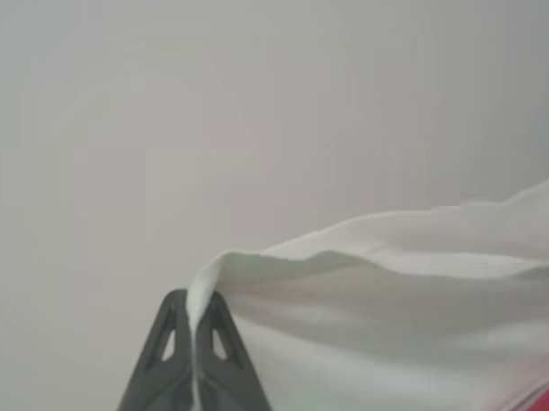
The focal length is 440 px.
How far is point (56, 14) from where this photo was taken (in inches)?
12.58

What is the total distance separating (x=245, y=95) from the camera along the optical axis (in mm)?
360

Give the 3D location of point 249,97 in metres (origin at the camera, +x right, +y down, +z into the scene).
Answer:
(-0.021, -0.087, 0.362)

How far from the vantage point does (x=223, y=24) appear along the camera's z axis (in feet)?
1.147

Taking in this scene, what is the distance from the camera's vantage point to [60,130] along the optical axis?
1.023 feet

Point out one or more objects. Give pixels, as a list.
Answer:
- white sleeve (390, 323)

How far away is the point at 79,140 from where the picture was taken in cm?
31.6

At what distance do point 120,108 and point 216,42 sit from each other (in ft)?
0.300

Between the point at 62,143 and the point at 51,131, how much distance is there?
13mm

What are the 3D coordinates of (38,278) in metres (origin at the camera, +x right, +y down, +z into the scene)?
(-0.184, 0.057, 0.320)

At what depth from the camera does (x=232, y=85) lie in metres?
0.355

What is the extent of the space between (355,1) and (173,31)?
151 mm

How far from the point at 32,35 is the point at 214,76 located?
14.2 centimetres

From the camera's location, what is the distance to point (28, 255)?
0.314 meters

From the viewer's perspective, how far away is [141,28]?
33.1cm
